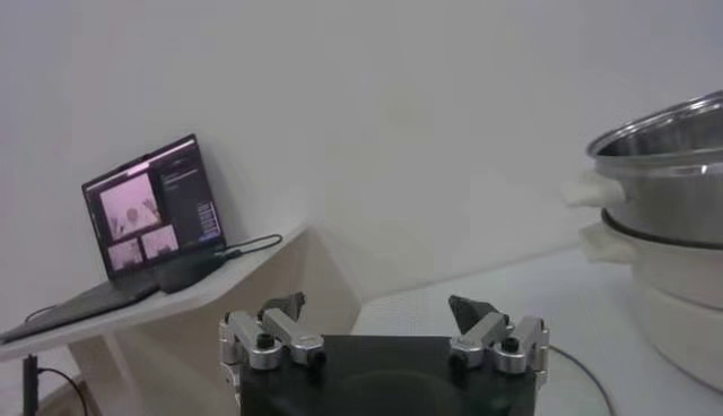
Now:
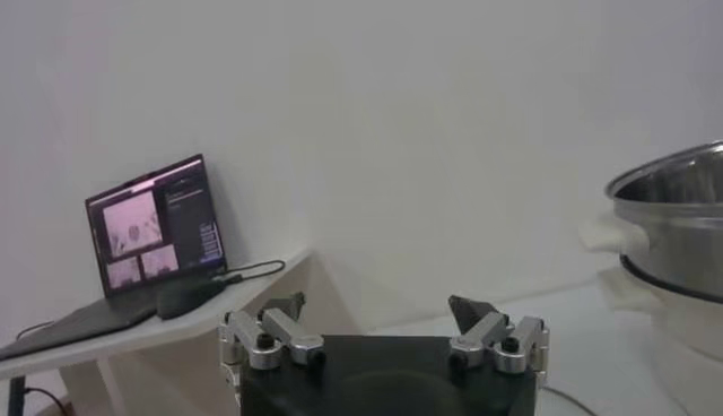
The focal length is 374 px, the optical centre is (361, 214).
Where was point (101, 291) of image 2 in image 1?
[104, 273]
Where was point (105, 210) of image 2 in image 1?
[102, 195]
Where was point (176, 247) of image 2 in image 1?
[175, 227]
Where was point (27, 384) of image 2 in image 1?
[39, 365]
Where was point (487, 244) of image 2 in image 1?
[479, 212]
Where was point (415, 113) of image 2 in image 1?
[405, 84]
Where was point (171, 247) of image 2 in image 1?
[170, 227]
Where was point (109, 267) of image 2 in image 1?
[110, 250]
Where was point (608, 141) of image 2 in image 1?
[596, 105]
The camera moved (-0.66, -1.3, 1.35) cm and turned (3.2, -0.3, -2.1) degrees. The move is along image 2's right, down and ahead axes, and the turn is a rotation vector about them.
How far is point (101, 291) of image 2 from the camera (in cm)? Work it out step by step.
Match in image 1: (104, 273)
Lens distortion: small
Corrected for the turn = (104, 273) rotated by (-3.2, 0.3, 2.1) degrees = (102, 285)
Parallax in y = 285 − 291 = -6 px, too small to triangulate
Depth ≈ 100.9 cm
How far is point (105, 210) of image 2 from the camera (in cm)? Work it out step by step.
Match in image 1: (102, 195)
Lens distortion: small
Corrected for the turn = (102, 195) rotated by (-3.2, 0.3, 2.1) degrees = (106, 207)
Parallax in y = 207 − 210 = -3 px, too small to triangulate
Depth ≈ 94.4 cm
